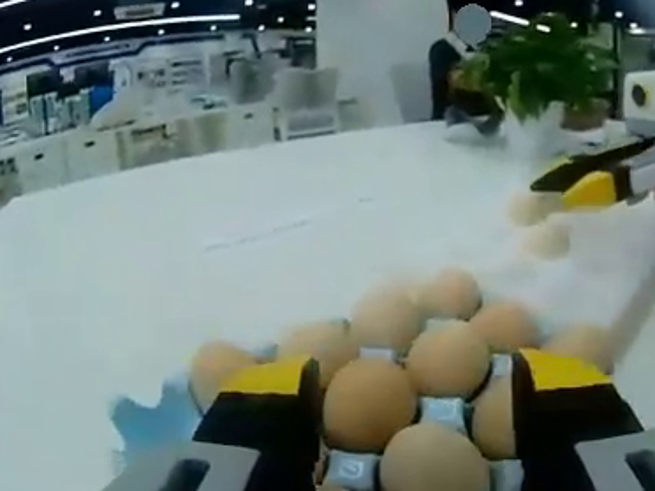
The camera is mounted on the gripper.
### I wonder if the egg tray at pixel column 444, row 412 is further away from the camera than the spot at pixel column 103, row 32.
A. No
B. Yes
A

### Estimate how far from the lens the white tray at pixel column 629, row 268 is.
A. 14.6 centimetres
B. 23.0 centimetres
B

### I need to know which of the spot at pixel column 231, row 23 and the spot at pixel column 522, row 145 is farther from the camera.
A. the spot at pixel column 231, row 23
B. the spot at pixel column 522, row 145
A

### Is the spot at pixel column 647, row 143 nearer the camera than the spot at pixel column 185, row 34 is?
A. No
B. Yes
B

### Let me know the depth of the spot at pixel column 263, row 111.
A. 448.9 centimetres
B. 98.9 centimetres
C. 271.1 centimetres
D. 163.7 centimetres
C

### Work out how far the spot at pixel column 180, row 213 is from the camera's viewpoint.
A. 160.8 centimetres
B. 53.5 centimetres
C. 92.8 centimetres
B

